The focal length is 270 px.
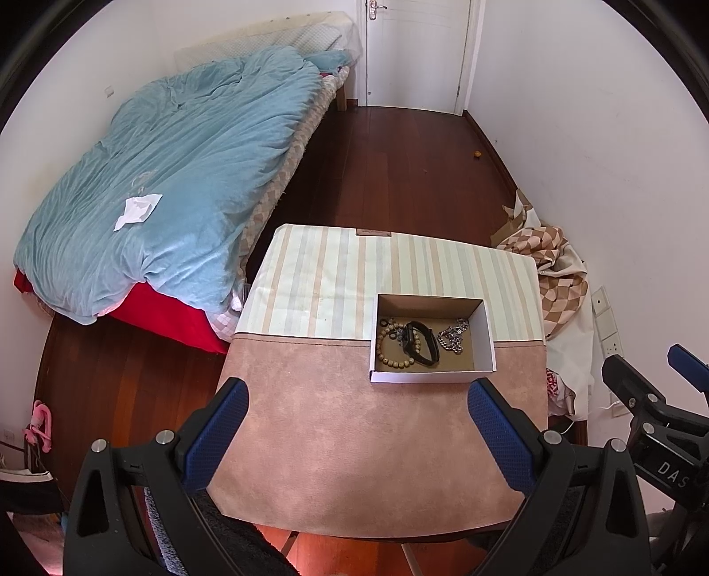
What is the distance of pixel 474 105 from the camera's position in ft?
5.453

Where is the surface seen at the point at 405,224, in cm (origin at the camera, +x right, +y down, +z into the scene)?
(22.6, -34.7, 119.9)

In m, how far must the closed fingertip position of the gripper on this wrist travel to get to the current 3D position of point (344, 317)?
0.338

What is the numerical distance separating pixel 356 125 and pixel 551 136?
55.25 inches

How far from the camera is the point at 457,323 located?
1.494ft

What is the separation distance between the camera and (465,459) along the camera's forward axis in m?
0.343

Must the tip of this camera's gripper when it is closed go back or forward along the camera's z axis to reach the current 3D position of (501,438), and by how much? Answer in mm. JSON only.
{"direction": "back", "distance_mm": 55}

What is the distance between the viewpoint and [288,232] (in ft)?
1.869

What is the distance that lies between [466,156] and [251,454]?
6.337 feet

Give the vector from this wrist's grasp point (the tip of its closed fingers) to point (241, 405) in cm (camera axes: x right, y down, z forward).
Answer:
(-4.5, 0.7, -3.5)

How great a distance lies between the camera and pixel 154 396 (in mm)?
791

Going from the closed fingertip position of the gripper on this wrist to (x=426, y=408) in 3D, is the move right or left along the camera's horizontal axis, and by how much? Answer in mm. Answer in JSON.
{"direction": "right", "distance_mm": 108}

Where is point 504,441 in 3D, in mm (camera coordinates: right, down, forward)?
(50, 48, 73)

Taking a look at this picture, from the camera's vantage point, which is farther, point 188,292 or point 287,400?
point 188,292

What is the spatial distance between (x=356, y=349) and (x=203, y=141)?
2.368 ft

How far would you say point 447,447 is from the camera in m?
0.355

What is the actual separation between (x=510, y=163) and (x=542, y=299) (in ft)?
3.383

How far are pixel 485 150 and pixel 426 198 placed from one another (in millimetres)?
876

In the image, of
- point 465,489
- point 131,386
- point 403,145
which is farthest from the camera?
point 403,145

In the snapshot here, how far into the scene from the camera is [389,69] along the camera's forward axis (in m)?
1.621

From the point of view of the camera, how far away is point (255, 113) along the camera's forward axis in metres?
0.664

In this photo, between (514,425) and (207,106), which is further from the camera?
(207,106)

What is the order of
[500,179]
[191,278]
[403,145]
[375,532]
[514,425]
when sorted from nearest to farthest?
[514,425], [375,532], [191,278], [500,179], [403,145]

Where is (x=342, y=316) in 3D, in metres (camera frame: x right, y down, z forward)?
(-0.023, 0.027, 0.469)

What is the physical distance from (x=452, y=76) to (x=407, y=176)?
4.277ft

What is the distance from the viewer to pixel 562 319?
27.27 inches

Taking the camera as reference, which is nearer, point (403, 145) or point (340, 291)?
point (340, 291)
